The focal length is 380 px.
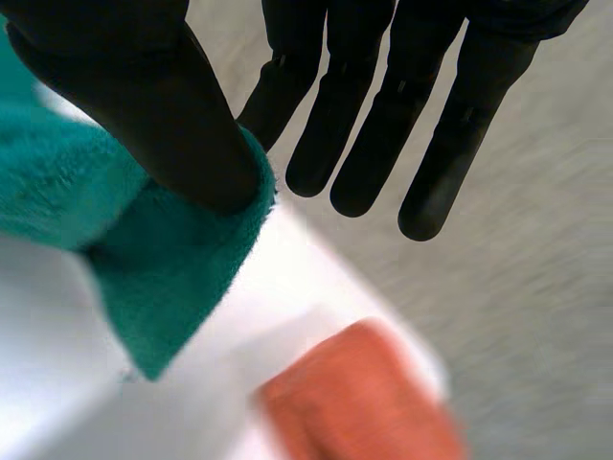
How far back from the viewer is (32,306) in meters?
0.247

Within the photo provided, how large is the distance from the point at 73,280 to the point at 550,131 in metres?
0.590

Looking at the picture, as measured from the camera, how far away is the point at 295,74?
131 millimetres

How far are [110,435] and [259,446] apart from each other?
10.6 centimetres

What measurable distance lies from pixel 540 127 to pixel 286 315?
43.4 cm

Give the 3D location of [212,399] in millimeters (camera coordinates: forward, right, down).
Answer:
(286, -69, 131)

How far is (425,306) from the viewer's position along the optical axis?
65.5 cm

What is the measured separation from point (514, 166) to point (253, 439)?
1.646ft

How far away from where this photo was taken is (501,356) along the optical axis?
24.66 inches

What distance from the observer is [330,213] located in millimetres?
674

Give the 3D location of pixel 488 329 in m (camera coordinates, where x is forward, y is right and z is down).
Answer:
(0.624, 0.308, 0.170)

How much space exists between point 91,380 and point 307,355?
0.614 ft

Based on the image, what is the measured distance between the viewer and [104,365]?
0.832 ft

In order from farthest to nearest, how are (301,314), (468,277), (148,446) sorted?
(468,277) > (301,314) > (148,446)

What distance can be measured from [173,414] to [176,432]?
1.2 cm

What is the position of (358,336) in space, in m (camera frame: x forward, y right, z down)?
(0.352, 0.052, 0.103)

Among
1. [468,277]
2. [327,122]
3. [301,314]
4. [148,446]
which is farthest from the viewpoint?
[468,277]

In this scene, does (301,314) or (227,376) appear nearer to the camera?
(227,376)

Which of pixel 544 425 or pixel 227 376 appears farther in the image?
pixel 544 425

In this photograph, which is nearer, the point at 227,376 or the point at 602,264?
the point at 227,376

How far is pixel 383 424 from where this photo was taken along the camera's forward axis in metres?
0.280

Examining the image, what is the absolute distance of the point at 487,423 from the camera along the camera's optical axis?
66.6 centimetres

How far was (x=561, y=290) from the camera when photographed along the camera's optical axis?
565 millimetres
